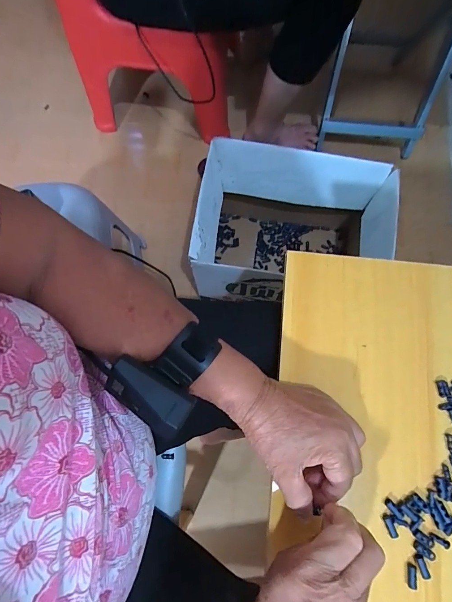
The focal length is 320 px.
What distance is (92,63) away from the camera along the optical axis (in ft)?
2.839

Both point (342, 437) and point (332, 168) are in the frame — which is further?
point (332, 168)

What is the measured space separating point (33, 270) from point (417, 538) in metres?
0.404

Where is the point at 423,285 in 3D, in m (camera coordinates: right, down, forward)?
(0.221, -0.016, 0.355)

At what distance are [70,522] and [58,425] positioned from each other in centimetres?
6.5

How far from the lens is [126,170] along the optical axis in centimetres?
108.5

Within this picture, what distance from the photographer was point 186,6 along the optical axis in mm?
742

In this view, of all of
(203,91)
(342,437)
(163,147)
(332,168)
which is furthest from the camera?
(163,147)

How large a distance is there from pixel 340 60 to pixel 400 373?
898mm

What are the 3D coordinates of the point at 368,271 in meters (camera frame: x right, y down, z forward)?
(0.161, -0.031, 0.360)

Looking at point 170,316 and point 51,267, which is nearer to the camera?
point 51,267

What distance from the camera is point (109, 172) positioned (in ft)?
3.561

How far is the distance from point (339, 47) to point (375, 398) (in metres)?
0.907

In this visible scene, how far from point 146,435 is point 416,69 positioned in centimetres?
126.9

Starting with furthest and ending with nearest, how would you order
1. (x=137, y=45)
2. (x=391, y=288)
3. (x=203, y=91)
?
(x=203, y=91), (x=137, y=45), (x=391, y=288)

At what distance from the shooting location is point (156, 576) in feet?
1.144

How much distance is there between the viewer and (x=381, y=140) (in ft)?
3.347

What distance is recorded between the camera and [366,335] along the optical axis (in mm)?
347

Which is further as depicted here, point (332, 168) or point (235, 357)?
point (332, 168)

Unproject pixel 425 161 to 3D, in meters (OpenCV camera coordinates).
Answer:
(0.633, -0.437, 1.034)

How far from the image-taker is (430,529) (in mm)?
285

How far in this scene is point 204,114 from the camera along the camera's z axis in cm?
105.9

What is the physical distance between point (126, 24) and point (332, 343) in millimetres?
800
